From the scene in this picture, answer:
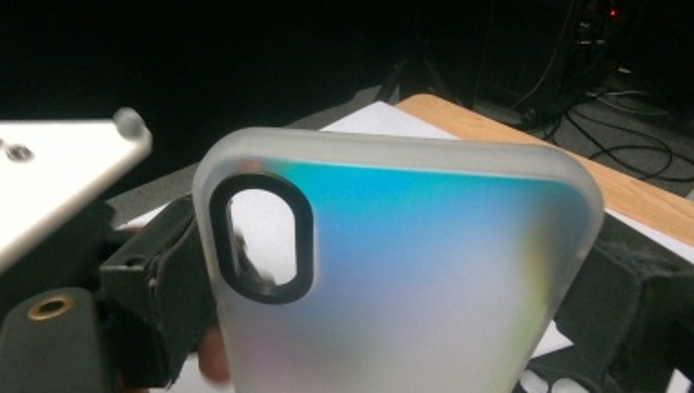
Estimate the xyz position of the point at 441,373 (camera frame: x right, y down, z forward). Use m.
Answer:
(0.021, 0.039, 0.088)

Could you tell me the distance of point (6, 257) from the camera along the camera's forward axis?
0.090 meters

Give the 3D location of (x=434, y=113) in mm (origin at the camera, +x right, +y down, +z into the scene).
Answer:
(128, -122, 586)

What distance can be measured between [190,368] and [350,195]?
0.946ft

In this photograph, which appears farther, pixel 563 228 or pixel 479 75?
pixel 479 75

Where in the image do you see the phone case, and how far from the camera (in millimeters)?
(405,282), 73 millimeters

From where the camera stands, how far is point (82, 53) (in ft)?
2.608

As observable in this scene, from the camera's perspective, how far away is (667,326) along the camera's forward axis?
68mm

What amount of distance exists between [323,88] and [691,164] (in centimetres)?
132.7

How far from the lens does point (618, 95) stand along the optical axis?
5.869ft

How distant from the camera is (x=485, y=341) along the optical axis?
81 millimetres

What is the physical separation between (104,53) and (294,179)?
0.969 metres

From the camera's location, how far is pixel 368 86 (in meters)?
1.588

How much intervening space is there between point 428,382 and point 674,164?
1.767 m

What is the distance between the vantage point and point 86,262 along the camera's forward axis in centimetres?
12.6

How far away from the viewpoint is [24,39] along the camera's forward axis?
0.713 m

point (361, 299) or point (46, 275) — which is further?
point (46, 275)

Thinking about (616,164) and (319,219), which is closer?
(319,219)
